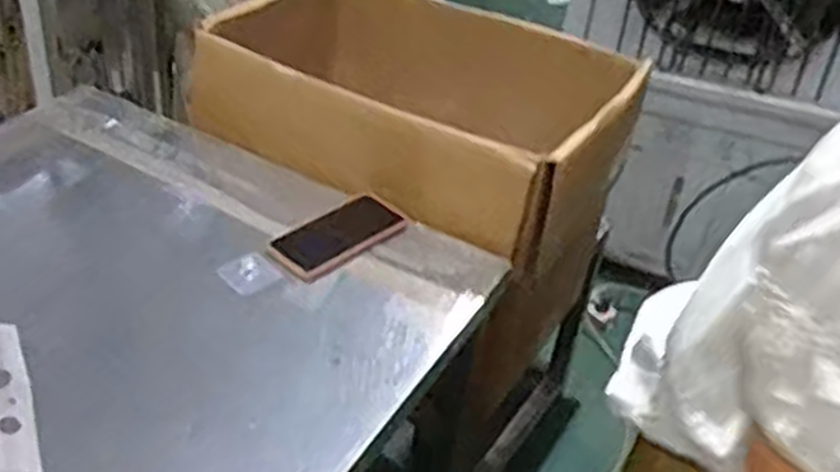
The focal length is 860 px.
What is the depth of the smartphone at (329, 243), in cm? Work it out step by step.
Edge pixels: (282, 265), (393, 210)
True size across the line of sight ≈ 14.7 cm
Size in pixels = √((393 - 282)² + (265 - 210)²) = 124 px
Distance = focal length × true size / size in pixels = 860 × 14.7 / 124 = 102.0 cm
